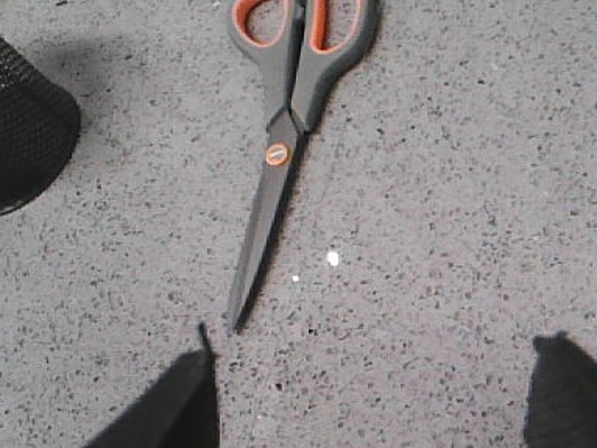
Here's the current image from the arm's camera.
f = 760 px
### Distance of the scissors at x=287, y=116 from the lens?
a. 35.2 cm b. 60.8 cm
a

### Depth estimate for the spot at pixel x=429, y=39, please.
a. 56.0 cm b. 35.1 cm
b

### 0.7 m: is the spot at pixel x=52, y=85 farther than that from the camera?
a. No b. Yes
a

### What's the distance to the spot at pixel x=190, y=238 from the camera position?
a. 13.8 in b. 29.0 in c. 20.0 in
a

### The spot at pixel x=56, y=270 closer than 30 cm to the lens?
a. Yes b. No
b

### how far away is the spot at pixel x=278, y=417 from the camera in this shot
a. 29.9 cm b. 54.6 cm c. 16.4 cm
a

